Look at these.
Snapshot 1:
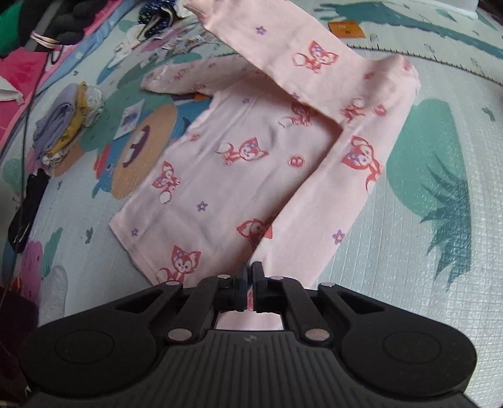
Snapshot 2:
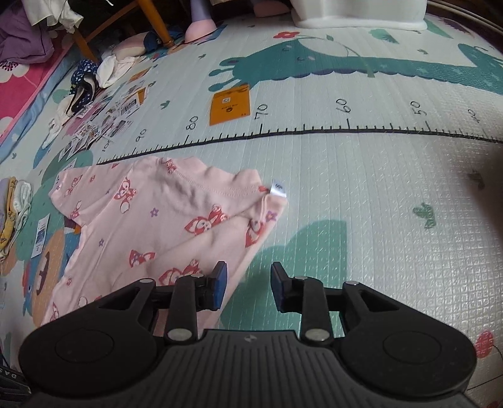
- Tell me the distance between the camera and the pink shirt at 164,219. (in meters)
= 0.235
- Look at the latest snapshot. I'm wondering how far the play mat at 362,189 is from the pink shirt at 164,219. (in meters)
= 0.196
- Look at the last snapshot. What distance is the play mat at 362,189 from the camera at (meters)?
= 0.189
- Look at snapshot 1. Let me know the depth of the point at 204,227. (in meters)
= 0.226
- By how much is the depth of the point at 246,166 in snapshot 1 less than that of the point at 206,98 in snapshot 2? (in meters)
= 0.101
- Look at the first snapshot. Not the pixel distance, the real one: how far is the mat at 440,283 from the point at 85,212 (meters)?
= 0.461
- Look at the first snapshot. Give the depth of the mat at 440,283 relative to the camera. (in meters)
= 0.135
